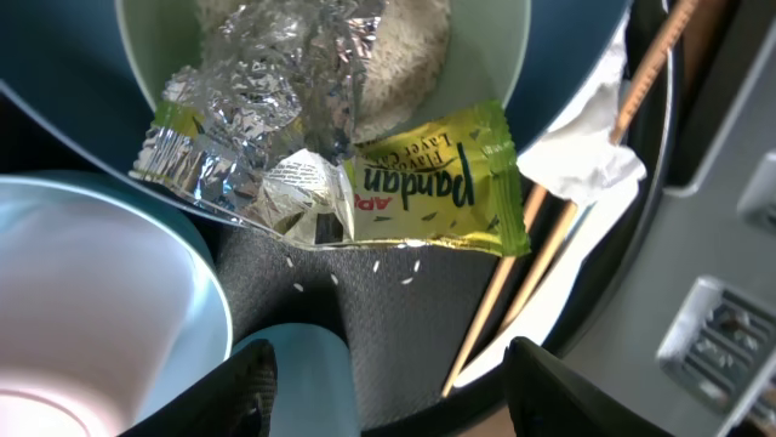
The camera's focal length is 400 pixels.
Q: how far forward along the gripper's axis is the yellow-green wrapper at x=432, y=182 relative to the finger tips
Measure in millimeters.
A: About 55 millimeters.
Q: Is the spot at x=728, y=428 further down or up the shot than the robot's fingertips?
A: Down.
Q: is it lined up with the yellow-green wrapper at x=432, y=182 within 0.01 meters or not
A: No.
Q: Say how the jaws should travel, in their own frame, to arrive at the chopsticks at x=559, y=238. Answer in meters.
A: Right: 0.098 meters; down: 0.038 meters; forward: 0.129 meters.
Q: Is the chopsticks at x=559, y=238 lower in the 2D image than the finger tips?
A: No.
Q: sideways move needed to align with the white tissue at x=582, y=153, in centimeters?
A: Right: 8.9 centimeters.
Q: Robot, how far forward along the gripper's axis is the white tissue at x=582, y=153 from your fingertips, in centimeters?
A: About 10.5 centimeters.
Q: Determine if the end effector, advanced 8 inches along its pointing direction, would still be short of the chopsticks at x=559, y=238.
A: No.
